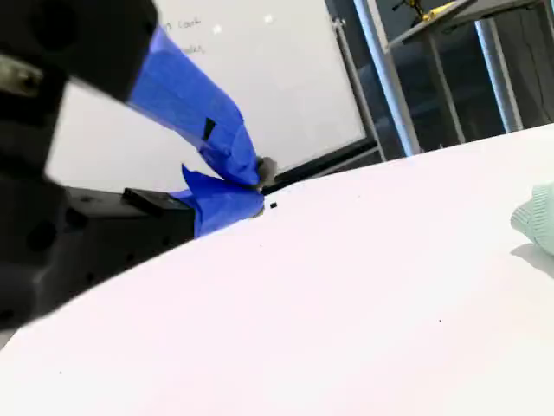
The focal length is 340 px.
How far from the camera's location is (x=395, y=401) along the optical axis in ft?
0.349

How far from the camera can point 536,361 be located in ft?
0.330

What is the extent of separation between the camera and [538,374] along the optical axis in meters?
0.096
